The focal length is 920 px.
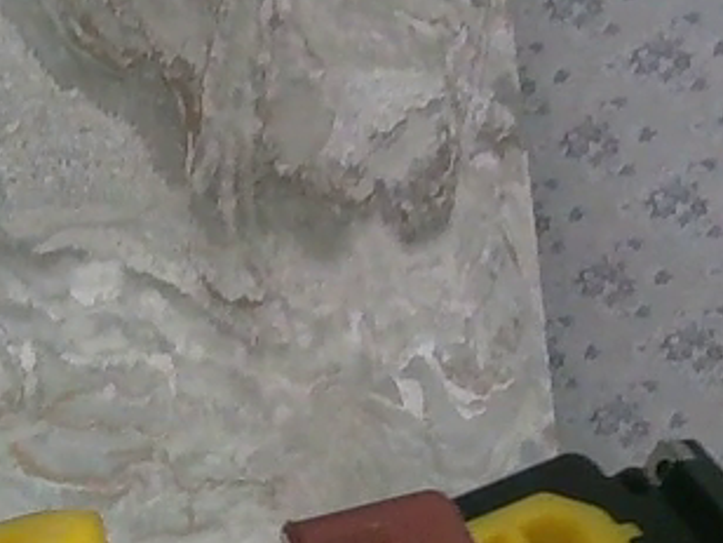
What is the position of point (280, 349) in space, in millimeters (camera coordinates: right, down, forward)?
(-35, 34, 411)

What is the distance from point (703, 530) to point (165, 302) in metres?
0.225

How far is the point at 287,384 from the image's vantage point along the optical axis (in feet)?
1.354

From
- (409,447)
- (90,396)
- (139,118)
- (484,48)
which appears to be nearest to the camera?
(90,396)

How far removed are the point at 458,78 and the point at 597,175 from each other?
0.646 ft

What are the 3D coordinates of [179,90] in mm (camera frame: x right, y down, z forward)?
(-71, -71, 363)

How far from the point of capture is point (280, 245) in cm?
41.6

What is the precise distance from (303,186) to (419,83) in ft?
0.491

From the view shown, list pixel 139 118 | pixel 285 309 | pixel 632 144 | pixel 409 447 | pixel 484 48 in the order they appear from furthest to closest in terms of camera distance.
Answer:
pixel 632 144
pixel 484 48
pixel 409 447
pixel 285 309
pixel 139 118

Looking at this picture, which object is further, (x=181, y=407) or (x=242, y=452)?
(x=242, y=452)

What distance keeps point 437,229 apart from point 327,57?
0.467ft

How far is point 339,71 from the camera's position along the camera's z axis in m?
0.469

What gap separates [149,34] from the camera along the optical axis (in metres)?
0.350

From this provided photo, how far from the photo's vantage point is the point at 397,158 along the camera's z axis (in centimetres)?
51.8

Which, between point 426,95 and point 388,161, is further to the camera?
point 426,95

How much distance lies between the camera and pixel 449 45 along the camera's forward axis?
1.944 ft

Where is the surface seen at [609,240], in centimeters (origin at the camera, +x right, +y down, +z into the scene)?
(20.2, -2.5, 74.2)

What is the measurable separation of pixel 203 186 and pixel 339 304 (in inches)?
4.32

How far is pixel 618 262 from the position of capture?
2.428ft

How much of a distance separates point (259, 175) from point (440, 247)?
183 mm

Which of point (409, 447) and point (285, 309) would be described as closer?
point (285, 309)

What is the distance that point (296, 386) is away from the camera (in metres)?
0.420

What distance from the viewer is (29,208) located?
0.298m
